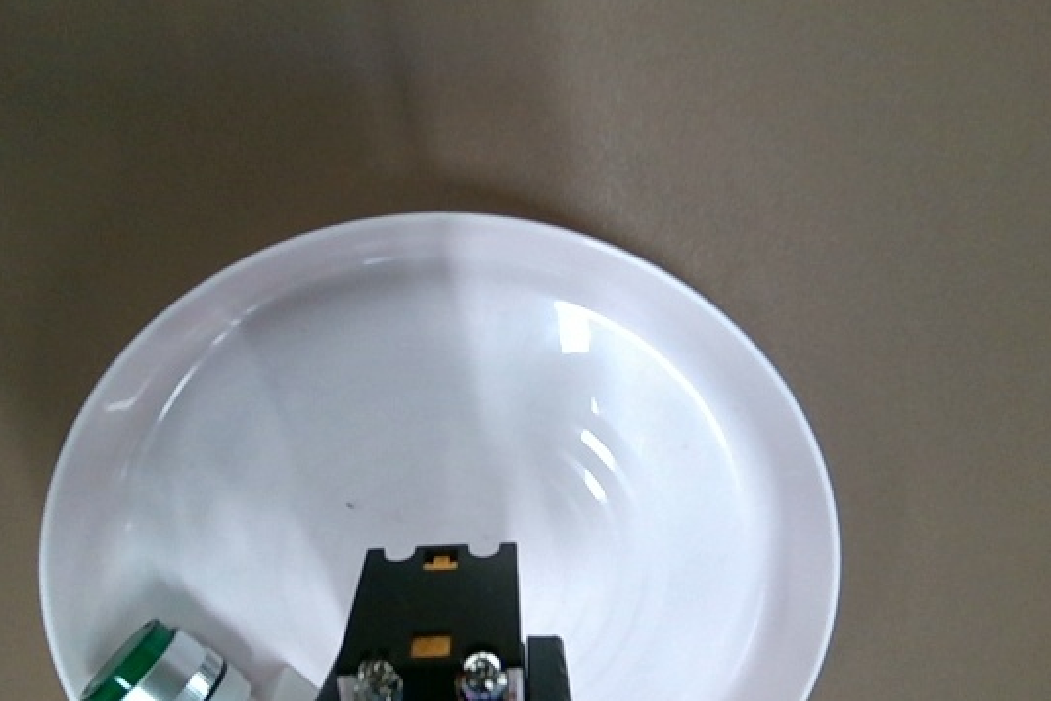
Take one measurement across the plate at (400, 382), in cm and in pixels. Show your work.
Physical span ~ 17.3 cm
Edge pixels: (52, 481), (829, 489)
Apparent span = sqrt((829 - 52)**2 + (489 - 481)**2) = 777 px
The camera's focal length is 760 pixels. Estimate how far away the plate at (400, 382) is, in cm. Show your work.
Distance = focal length * physical span / apparent span = 760 * 17.3 / 777 = 16.9 cm
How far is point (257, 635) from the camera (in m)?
0.192
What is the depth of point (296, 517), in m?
0.184
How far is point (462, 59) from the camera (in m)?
0.159
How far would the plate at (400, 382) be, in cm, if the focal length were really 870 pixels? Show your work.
Distance = focal length * physical span / apparent span = 870 * 17.3 / 777 = 19.4 cm
